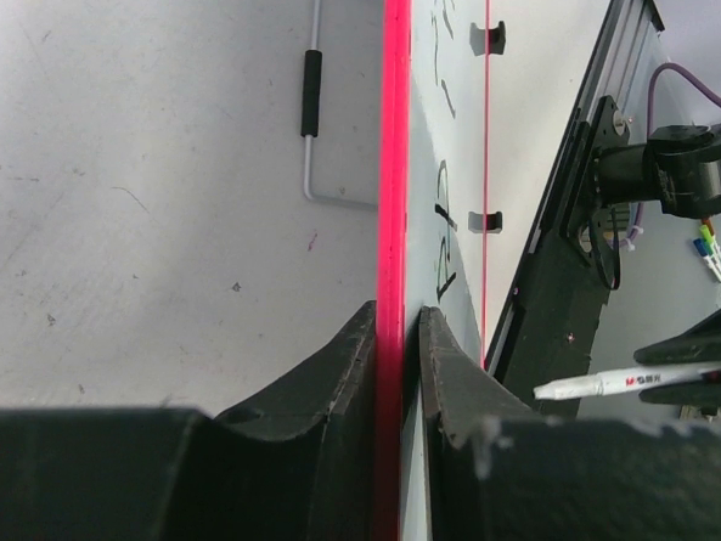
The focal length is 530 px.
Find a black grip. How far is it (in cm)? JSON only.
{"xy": [313, 55], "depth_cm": 32.3}
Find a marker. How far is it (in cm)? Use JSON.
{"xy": [699, 242], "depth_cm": 83.2}
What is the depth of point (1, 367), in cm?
21.5
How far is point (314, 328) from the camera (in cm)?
32.4
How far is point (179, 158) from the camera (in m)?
0.268
